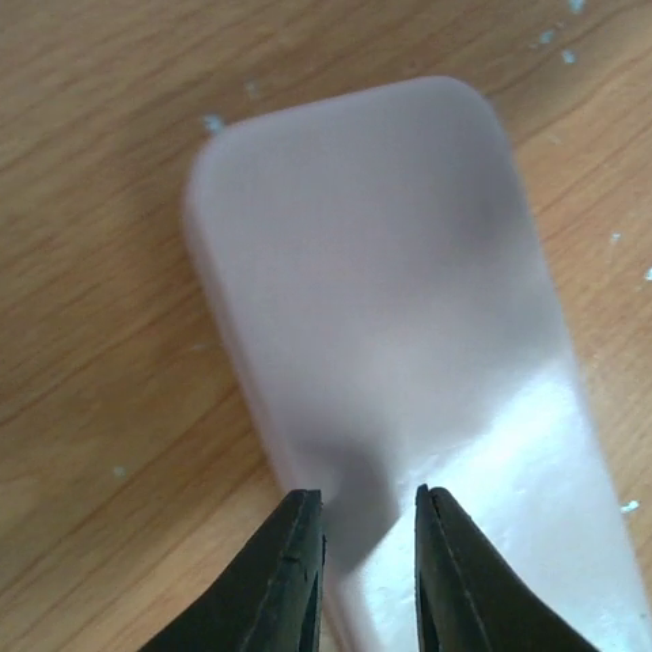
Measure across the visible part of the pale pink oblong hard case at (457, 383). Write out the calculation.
True size ≈ 6.9 cm
Edges: (264, 444), (571, 348)
Size in pixels = √((571 − 264)² + (444 − 348)²) = 322 px
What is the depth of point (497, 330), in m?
0.112
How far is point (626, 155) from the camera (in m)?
0.164
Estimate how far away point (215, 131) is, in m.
0.123
